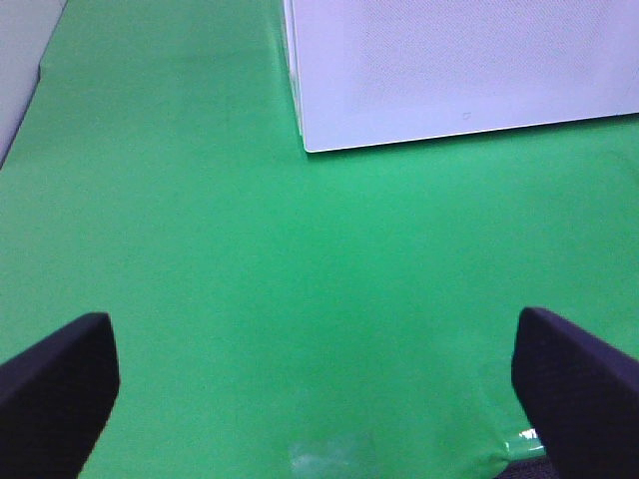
Prompt: I want to know how far the surface at column 48, row 229 is from the surface at column 548, row 255. Report lengths in cm. Use a full sentence.
Response: In the real scene, the surface at column 48, row 229 and the surface at column 548, row 255 are separated by 46.9 centimetres, point to point.

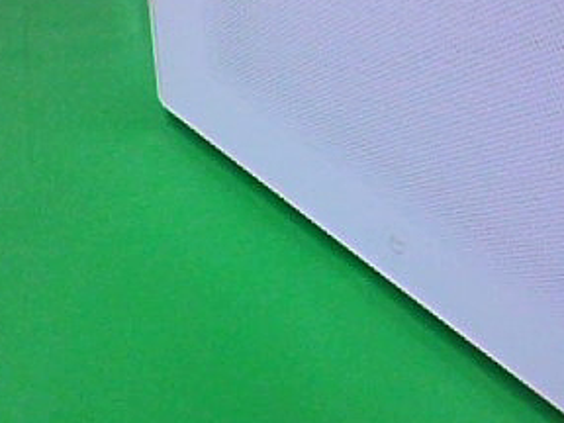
Prompt: I want to know how far the surface at column 496, row 87 is from the surface at column 257, row 83. Report lengths in cm. Use a full sentence.
Response: In the real scene, the surface at column 496, row 87 and the surface at column 257, row 83 are separated by 13.8 centimetres, point to point.

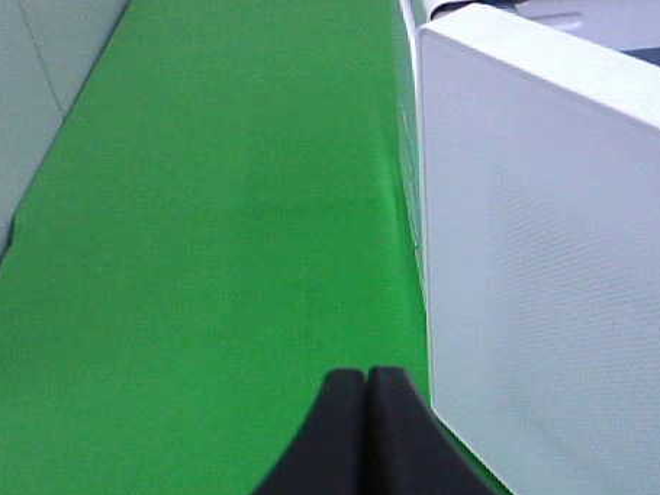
Prompt: I want to know how far the surface at column 599, row 25 is from the surface at column 190, row 485. Report lengths in cm. Use a full sentence.
Response: In the real scene, the surface at column 599, row 25 and the surface at column 190, row 485 are separated by 32.3 centimetres, point to point.

